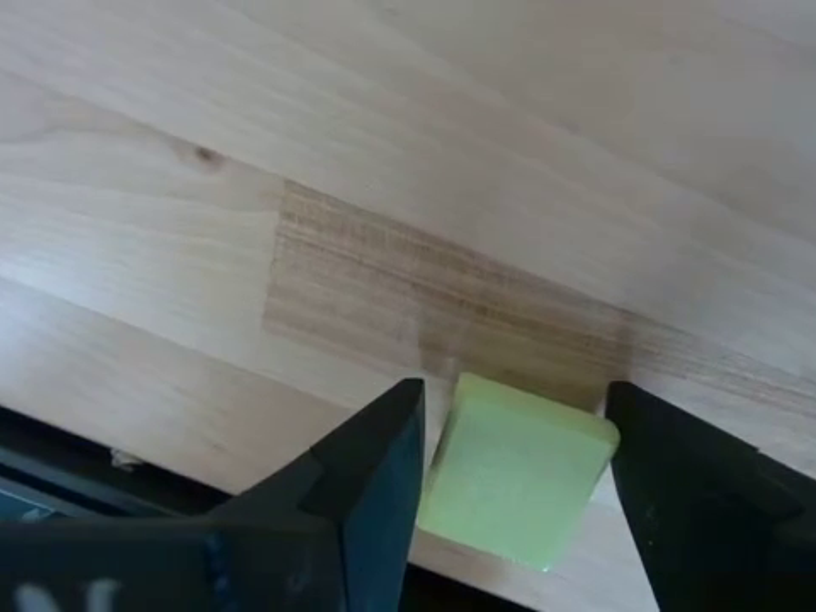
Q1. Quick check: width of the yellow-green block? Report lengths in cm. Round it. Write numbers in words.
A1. Three centimetres

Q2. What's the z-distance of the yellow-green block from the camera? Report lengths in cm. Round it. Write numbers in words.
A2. Ten centimetres

